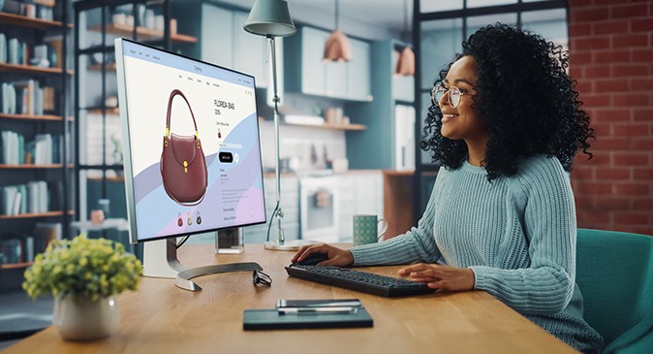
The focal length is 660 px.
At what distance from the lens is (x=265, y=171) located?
652cm

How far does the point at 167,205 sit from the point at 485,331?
0.67 metres

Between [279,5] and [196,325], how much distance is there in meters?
1.54

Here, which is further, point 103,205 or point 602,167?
point 103,205

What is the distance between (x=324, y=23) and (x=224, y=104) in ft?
22.8

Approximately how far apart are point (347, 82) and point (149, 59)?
721 centimetres

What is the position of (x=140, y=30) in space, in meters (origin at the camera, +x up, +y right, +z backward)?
(1.34, -1.70, -5.94)

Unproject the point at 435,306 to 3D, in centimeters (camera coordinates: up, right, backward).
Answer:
(-23, 19, -116)

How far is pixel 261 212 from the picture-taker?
1.72 metres

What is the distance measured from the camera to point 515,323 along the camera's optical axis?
105cm

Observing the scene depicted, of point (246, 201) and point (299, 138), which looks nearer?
point (246, 201)

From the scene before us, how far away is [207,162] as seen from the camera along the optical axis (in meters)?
1.48

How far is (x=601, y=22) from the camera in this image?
373cm

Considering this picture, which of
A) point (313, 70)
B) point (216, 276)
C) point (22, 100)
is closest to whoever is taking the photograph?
point (216, 276)

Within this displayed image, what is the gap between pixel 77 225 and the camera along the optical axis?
19.5 feet

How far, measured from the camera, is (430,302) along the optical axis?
1208 millimetres

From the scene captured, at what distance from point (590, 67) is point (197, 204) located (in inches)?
118

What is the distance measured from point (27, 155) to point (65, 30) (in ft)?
4.13

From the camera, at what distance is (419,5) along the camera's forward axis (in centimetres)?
440

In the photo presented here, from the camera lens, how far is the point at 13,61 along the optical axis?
5631 mm

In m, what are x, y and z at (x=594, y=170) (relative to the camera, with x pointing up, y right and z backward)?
(0.04, 1.50, -3.73)

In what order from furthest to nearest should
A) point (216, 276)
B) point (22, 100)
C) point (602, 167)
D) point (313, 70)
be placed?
point (313, 70), point (22, 100), point (602, 167), point (216, 276)

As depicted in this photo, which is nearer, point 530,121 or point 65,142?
point 530,121
